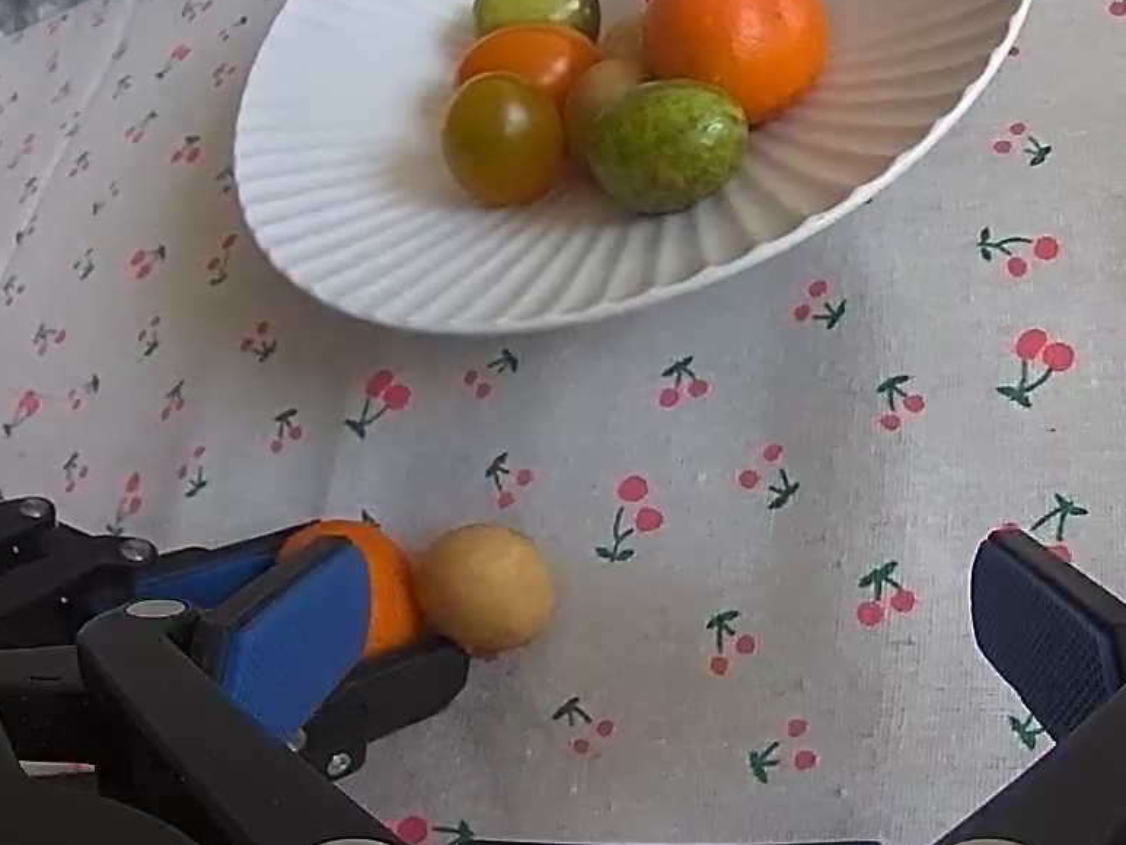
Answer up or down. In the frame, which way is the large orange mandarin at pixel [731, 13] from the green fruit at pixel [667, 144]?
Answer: up
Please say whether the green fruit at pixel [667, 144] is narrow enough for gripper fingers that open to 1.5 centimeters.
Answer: no
